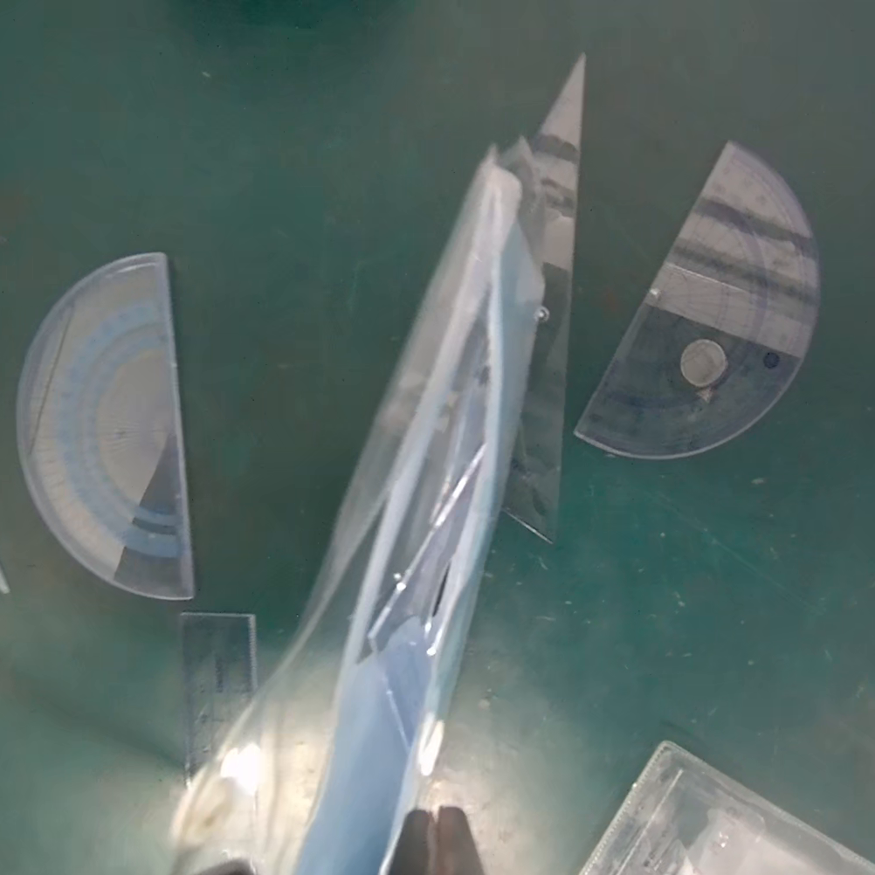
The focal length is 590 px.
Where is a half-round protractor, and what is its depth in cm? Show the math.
Pixel: (706, 361)
Opposite edges: (652, 287), (800, 367)
Size in the image = sqrt((800 - 652)**2 + (367 - 287)**2) = 168 px
Real size ~ 4.9 cm
Distance from the camera = focal length * real size / size in the image = 590 * 4.9 / 168 = 17.2 cm
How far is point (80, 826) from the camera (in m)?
0.211
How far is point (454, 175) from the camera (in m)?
0.180
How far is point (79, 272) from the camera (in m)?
0.195
